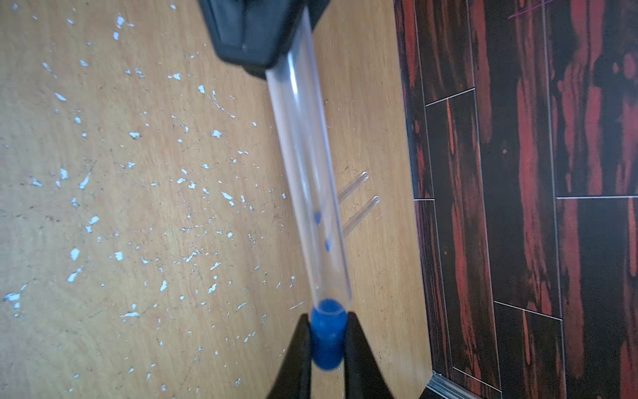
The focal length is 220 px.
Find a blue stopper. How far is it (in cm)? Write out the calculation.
Position in the image: (329, 318)
Edges: (311, 333), (344, 336)
Size in the image = √((344 − 311)² + (336 − 333)²) = 33 px
Actual size ≈ 1.2 cm
Distance from the camera = focal length × actual size / size in the image = 220 × 1.2 / 33 = 8.0 cm
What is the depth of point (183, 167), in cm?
25.6
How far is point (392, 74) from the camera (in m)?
0.56
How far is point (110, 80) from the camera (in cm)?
21.9
